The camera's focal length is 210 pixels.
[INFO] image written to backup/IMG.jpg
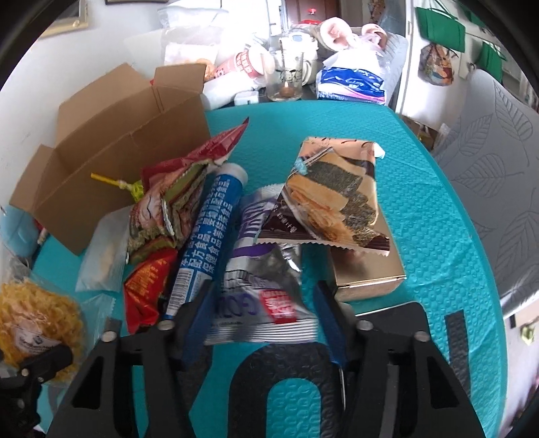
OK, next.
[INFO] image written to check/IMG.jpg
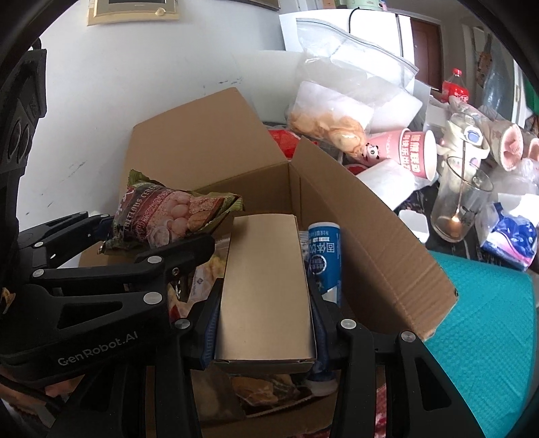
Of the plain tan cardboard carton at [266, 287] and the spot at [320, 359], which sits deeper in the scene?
plain tan cardboard carton at [266, 287]

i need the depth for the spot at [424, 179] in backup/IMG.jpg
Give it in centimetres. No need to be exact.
19

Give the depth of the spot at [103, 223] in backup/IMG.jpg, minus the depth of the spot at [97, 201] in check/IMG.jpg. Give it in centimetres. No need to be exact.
-13

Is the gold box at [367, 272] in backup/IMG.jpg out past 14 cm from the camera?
no

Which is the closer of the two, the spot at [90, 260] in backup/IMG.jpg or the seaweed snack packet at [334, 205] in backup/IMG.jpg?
seaweed snack packet at [334, 205] in backup/IMG.jpg

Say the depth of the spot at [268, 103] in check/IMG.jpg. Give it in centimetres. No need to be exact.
41

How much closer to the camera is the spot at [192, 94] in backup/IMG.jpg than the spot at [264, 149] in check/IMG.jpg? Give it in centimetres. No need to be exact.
5

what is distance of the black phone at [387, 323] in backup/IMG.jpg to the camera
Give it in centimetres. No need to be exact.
11

